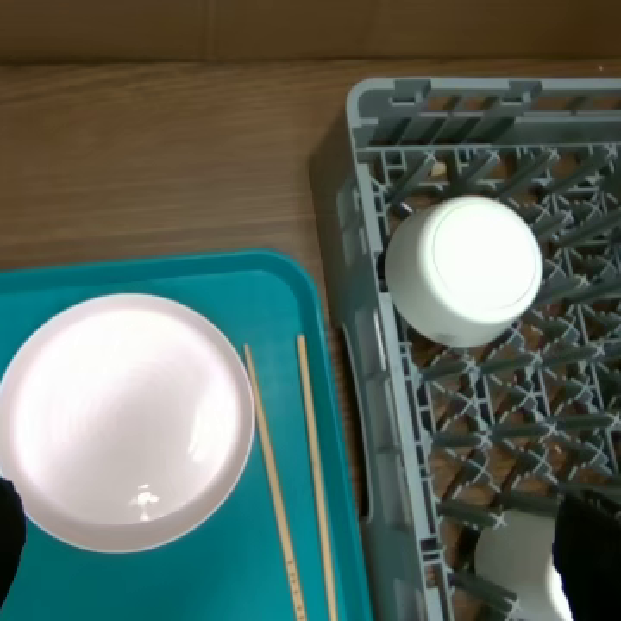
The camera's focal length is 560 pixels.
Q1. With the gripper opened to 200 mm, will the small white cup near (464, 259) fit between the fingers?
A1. Yes.

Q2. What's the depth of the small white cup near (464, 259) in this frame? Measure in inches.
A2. 16 in.

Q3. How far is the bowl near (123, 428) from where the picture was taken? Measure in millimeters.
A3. 425 mm.

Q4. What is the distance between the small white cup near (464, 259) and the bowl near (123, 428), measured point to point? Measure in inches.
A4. 11 in.

